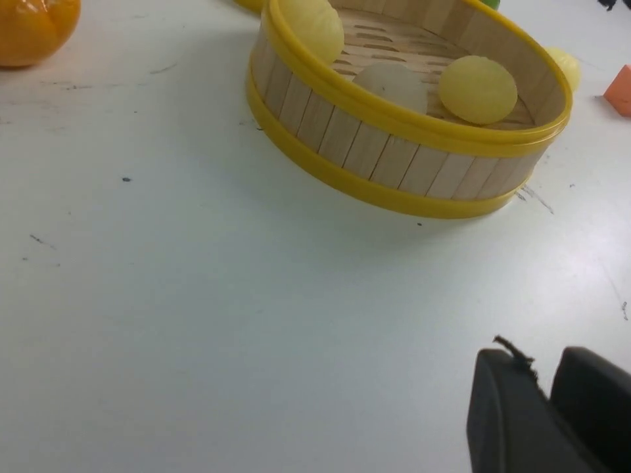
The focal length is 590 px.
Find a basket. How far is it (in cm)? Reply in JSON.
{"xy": [426, 165], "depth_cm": 35.3}
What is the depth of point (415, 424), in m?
0.28
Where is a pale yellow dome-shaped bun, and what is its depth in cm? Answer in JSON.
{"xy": [478, 92], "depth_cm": 40.7}
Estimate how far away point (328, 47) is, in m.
0.40
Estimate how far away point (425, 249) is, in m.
0.36
